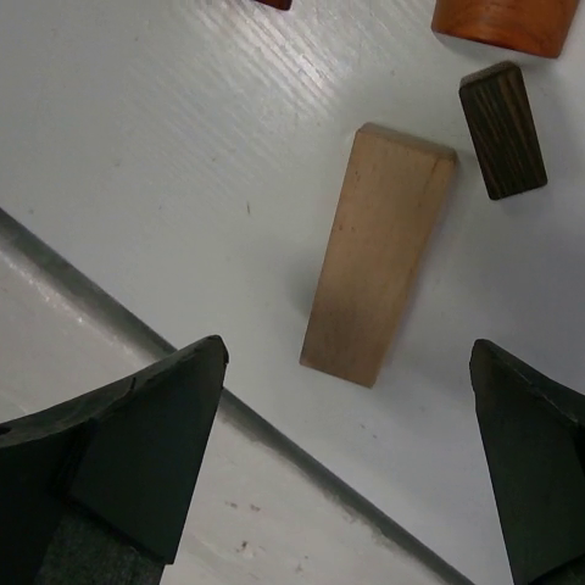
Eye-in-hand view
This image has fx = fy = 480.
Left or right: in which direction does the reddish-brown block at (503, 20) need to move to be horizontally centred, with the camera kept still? Left
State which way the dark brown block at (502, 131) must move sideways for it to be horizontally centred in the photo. Left
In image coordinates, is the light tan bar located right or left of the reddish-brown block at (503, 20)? Left
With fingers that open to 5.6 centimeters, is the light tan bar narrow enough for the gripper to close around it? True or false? True
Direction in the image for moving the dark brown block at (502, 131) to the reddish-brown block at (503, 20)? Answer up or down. Up
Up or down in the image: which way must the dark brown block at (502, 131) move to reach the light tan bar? Down
